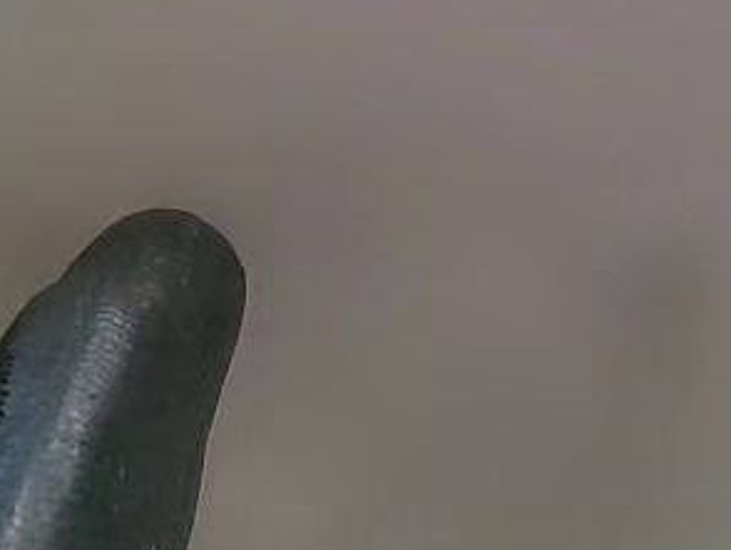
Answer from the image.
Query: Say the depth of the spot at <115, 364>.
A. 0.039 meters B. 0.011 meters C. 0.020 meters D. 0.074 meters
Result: D
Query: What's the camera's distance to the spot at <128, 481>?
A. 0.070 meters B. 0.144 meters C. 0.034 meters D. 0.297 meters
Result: A
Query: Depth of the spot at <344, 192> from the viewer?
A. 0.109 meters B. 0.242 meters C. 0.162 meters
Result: A
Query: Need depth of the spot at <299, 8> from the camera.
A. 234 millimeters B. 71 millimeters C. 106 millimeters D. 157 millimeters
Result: C
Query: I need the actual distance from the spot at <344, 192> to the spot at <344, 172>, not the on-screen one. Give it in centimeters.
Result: 0.2 centimeters
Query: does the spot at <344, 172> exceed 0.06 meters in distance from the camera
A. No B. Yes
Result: B
